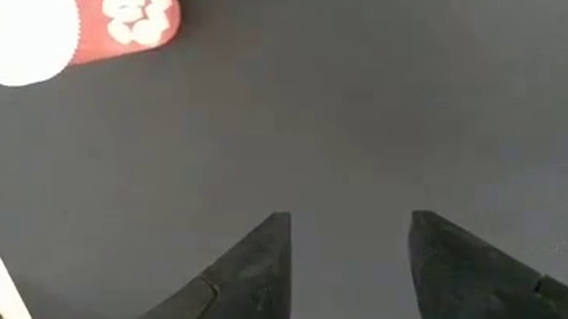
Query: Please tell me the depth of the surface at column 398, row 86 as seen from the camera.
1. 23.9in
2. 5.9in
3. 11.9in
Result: 2.
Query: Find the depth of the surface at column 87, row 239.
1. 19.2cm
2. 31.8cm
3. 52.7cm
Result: 1.
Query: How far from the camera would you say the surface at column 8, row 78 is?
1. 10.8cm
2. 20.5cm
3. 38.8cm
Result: 1.
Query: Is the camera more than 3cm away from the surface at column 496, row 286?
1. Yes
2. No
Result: 1.
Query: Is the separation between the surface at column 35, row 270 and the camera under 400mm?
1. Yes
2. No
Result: 1.
